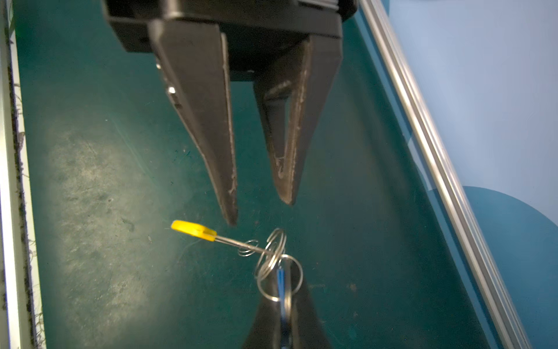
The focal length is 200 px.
Judging by eye, the spot at 173,200 is 31.4 centimetres from the camera.
Relative to the camera, the spot at 421,155 is deeper than the keys near 280,279 by 41.7 centimetres.
Depth-wise, of the spot at 462,281 and the spot at 98,240, the nearer is the spot at 98,240.
Measured in 3D, the distance from the keys near 280,279 to the spot at 381,323 is 41.7 centimetres.
The distance from the camera to the spot at 381,323 is 36.5 centimetres.
The distance separating the spot at 458,90 and the spot at 173,200 is roughly 58.7 centimetres.
